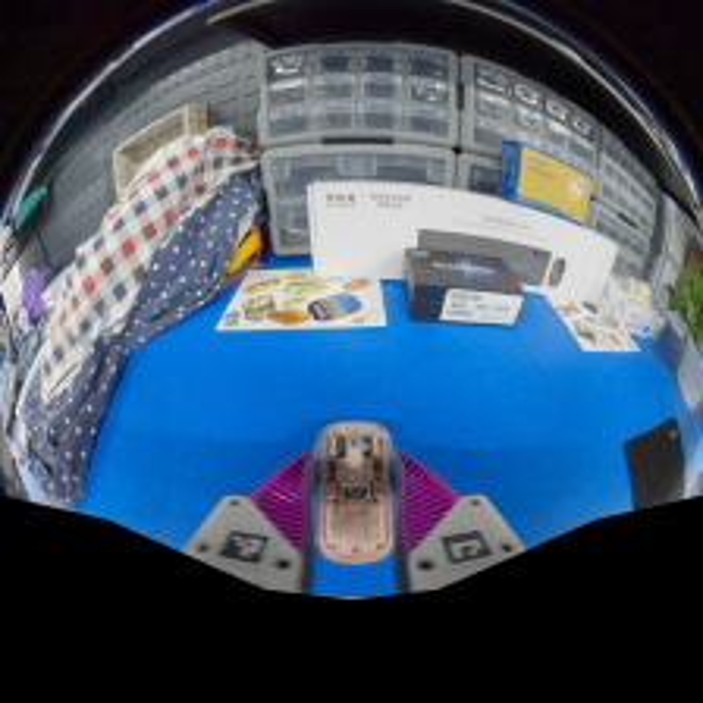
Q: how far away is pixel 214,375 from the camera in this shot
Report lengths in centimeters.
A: Its depth is about 26.9 centimeters.
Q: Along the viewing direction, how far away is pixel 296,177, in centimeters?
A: 34.2 centimeters, roughly.
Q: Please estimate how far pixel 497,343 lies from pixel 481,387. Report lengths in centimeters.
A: ~7.7 centimeters
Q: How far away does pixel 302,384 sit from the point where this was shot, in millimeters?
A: Roughly 259 millimeters from the viewpoint.
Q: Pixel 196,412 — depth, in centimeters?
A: Close to 23.3 centimeters.
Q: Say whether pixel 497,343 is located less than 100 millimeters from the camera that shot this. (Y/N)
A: N
